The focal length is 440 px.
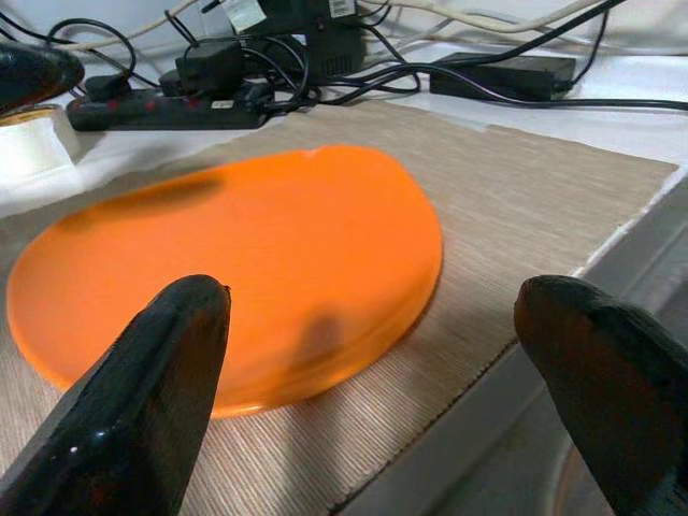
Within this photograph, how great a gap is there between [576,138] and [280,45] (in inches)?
12.18

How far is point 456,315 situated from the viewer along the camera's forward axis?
190 millimetres

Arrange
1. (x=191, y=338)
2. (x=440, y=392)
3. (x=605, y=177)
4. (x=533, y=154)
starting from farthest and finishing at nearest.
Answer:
1. (x=533, y=154)
2. (x=605, y=177)
3. (x=440, y=392)
4. (x=191, y=338)

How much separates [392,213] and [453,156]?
0.109m

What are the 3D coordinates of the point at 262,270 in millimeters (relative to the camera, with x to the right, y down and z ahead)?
(-43, 9, 228)

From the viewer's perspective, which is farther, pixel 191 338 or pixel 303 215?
pixel 303 215

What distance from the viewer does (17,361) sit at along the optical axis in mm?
195

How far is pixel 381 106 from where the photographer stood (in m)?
0.447

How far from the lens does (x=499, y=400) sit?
152mm

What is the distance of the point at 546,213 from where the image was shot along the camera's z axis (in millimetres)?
251

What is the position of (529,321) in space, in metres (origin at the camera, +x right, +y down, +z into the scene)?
(0.041, 0.015, 0.093)

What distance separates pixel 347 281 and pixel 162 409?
0.489ft

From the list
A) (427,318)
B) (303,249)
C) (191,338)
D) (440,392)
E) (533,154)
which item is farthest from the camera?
(533,154)

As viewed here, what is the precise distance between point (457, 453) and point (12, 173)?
46.9 cm

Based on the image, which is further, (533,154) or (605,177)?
(533,154)

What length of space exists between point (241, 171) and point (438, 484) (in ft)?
0.823

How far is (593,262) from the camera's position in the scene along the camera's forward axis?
0.212 m

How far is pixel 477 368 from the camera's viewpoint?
0.166 meters

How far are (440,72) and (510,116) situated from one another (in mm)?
94

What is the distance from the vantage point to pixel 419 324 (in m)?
0.187

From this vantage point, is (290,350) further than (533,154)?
No

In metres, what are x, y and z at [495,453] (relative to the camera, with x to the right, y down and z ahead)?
(0.049, 0.065, 0.138)

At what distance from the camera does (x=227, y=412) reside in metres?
0.153
